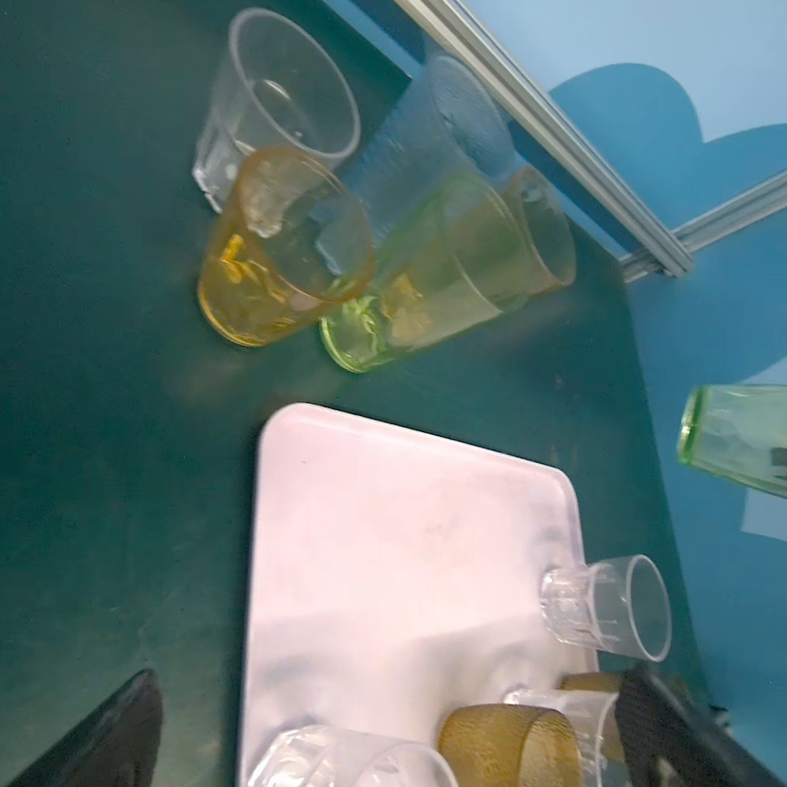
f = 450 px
does the gripper need to shift left to line up with the tray located at (410, 533)
(yes/no) no
I'd like the distance from the camera to the tray located at (410, 533). A rough figure will do. 35 cm
